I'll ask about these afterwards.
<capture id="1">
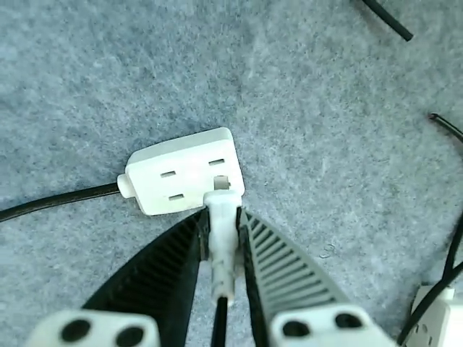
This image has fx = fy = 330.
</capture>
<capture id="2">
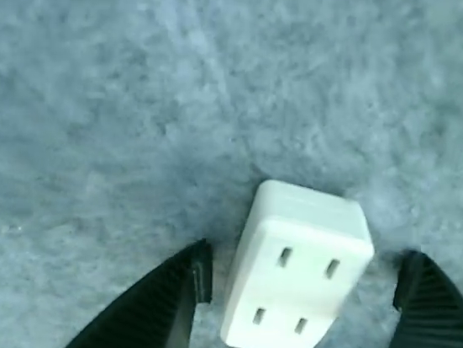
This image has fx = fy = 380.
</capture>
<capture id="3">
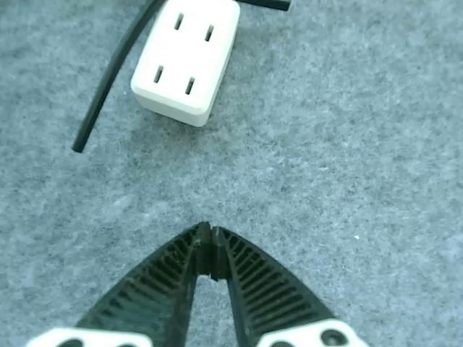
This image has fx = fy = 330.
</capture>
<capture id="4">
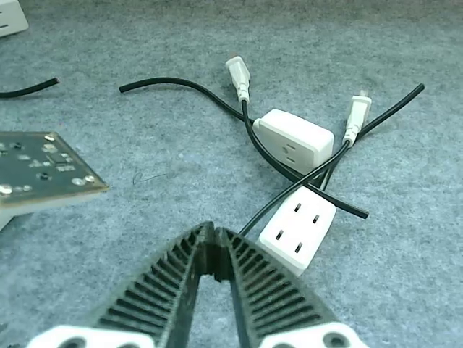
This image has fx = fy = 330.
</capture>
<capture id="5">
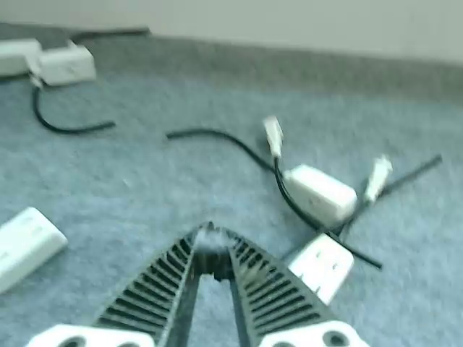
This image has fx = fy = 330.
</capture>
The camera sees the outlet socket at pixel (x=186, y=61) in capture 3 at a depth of 0.123 metres.
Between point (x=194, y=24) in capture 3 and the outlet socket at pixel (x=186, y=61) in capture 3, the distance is 0.015 metres.
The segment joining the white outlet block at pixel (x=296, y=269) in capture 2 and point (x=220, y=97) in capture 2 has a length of 0.048 metres.
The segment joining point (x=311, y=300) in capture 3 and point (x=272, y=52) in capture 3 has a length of 0.105 metres.
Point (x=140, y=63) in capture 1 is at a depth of 0.140 metres.
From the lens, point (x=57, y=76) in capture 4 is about 0.268 metres away.
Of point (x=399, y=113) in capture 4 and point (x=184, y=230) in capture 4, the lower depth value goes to point (x=184, y=230) in capture 4.
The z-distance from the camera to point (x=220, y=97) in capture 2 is 0.099 metres.
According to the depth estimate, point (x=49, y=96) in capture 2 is 0.101 metres from the camera.
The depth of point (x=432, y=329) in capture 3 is 0.139 metres.
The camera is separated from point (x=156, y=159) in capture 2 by 0.107 metres.
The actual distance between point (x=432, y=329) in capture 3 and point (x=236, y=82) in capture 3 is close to 0.136 metres.
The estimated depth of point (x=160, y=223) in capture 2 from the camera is 0.116 metres.
